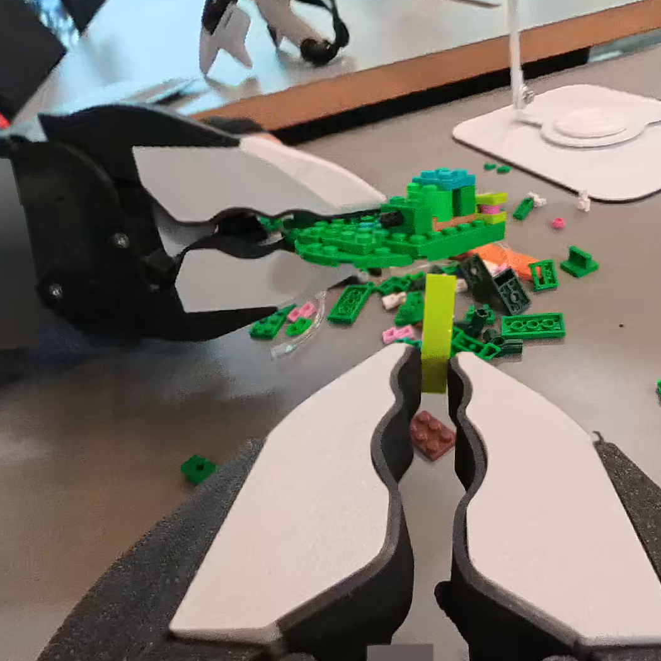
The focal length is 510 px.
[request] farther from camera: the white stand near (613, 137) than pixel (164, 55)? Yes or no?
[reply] no
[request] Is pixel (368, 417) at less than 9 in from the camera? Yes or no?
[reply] yes
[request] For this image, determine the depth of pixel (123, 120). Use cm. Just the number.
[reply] 20.9
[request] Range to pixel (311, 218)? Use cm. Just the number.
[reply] 20.8
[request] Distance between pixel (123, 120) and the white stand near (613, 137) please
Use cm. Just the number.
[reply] 36.3
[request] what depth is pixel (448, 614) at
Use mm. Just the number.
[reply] 155
